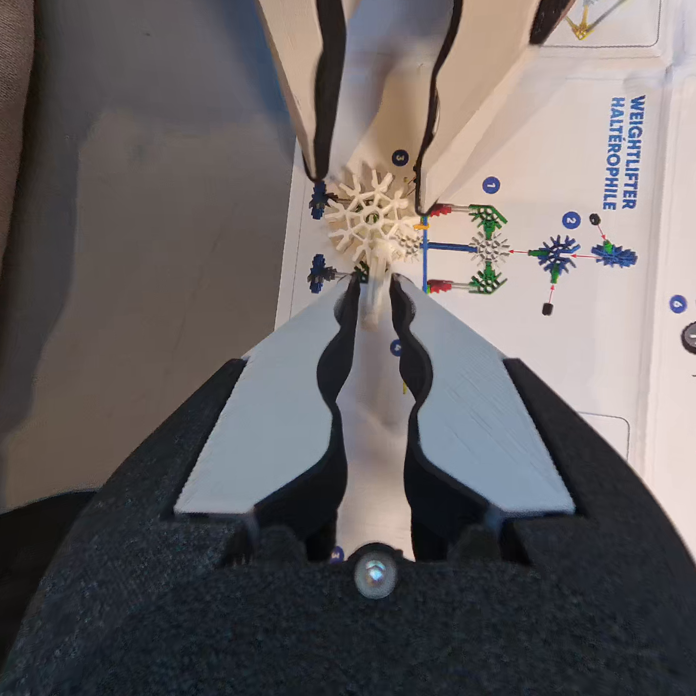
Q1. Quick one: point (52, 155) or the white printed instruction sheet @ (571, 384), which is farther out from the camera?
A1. Point (52, 155)

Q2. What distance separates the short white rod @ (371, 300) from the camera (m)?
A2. 0.158 m

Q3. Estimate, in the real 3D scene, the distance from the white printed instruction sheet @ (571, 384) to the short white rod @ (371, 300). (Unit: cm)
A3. 8.4 cm

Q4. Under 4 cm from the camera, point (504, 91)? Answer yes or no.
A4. No

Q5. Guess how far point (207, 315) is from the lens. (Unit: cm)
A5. 17.2 cm

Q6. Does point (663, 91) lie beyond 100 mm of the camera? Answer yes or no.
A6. Yes

